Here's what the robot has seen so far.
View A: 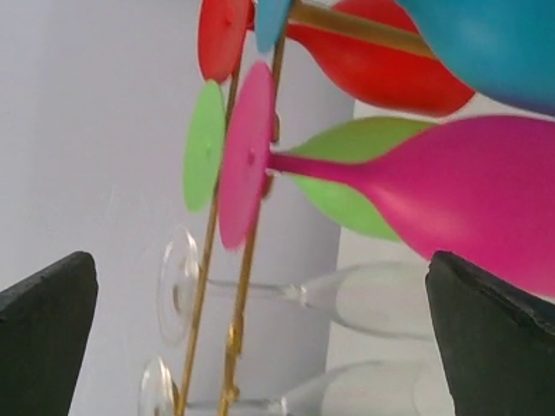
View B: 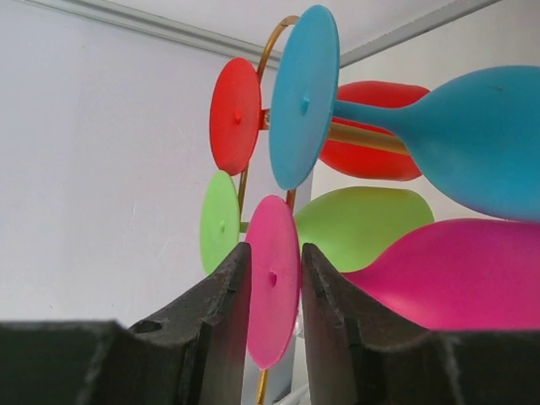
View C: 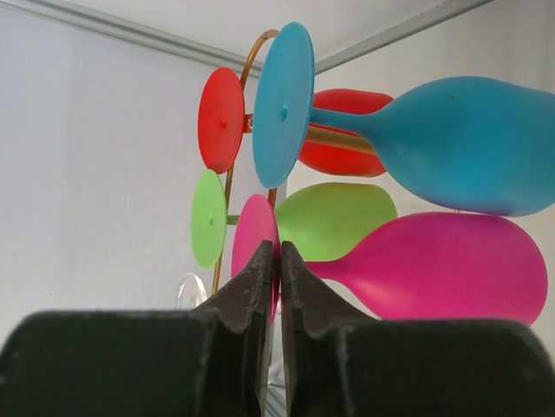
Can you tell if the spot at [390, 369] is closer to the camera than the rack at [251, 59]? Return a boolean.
true
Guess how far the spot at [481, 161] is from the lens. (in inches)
Relative to the camera, the spot at [481, 161] sits at a depth of 6.6 inches.
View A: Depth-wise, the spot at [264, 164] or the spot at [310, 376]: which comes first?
When the spot at [264, 164] and the spot at [310, 376] are compared by distance to the camera, the closer is the spot at [264, 164].
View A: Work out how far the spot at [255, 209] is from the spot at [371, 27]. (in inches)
The real-world distance between the spot at [255, 209] and the spot at [371, 27] is approximately 5.2 inches.
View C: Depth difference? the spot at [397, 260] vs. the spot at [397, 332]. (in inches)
The spot at [397, 260] sits deeper in the scene than the spot at [397, 332], by 5.9 inches.
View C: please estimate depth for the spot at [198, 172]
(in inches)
The camera sees the spot at [198, 172] at a depth of 29.3 inches.
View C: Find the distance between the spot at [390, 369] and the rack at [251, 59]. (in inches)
The real-world distance between the spot at [390, 369] and the rack at [251, 59] is approximately 9.1 inches.
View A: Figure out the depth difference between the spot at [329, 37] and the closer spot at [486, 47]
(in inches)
The front-to-back separation from the spot at [486, 47] back to the spot at [329, 37] is 4.1 inches.
